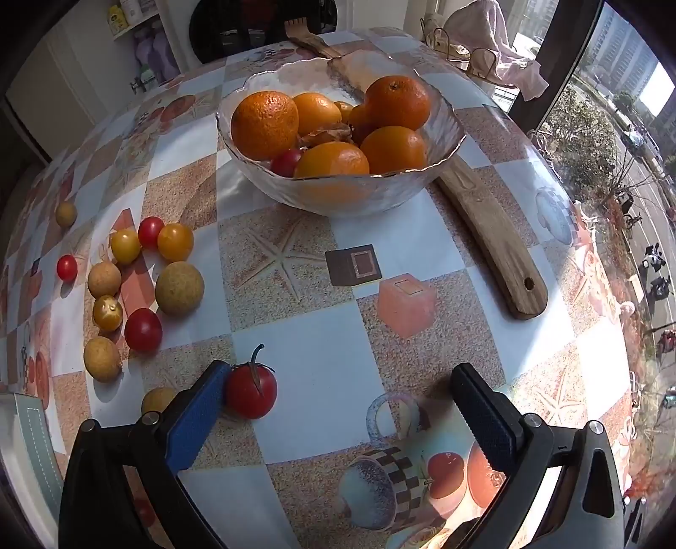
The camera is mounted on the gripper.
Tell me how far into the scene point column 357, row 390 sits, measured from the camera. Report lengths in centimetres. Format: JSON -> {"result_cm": 10.5}
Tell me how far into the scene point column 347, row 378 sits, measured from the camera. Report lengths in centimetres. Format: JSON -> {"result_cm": 10.7}
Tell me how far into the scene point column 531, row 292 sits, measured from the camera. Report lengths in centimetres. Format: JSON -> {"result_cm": 11.0}
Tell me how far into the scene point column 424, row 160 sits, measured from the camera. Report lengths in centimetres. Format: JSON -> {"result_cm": 11.6}
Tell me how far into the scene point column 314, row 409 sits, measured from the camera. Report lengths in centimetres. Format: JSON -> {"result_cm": 10.3}
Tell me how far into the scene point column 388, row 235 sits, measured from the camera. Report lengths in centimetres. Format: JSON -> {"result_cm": 13.2}
